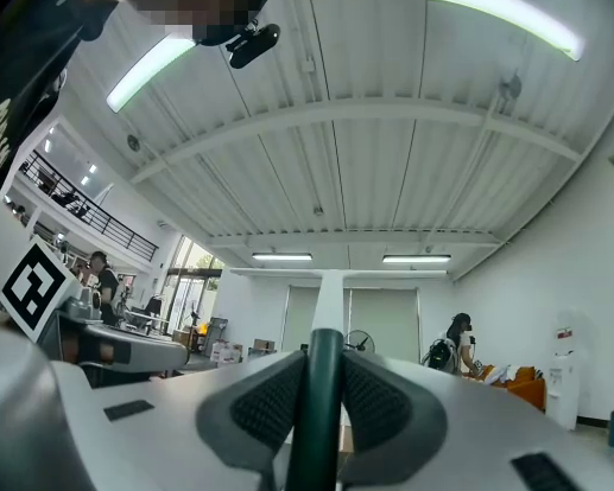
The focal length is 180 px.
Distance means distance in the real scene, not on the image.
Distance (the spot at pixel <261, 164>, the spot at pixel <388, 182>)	1.42 m.
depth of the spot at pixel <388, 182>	1.86 m.
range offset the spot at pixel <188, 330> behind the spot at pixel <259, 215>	1.77 m.
